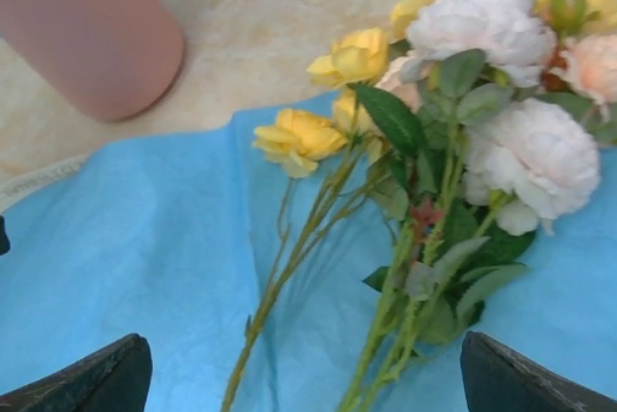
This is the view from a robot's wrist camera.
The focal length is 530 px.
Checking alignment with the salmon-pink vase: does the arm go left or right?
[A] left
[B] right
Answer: A
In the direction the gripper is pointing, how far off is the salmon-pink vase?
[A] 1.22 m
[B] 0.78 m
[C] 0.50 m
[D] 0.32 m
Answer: D
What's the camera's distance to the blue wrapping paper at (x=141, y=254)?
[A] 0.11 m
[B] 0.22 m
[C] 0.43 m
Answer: C
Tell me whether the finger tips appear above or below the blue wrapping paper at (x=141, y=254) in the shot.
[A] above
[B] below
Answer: B
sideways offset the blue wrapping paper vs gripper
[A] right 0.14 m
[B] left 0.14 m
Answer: B
